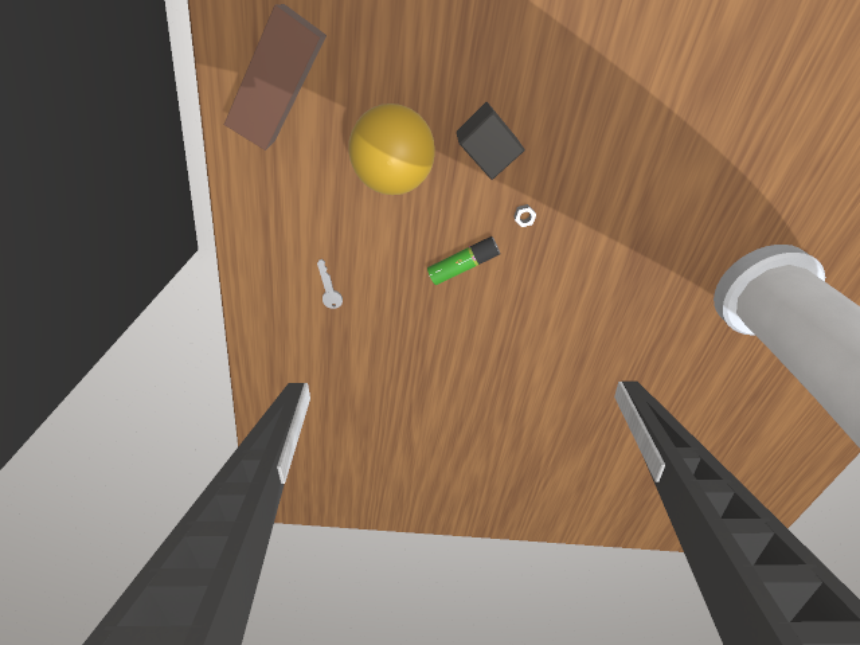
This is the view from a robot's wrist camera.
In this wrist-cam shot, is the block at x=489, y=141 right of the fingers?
Yes.
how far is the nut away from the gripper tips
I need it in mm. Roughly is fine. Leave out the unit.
306
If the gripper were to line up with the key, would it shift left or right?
left
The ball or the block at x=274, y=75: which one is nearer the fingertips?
ball
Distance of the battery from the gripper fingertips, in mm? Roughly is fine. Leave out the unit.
292
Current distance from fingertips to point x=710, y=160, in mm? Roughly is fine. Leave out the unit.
370
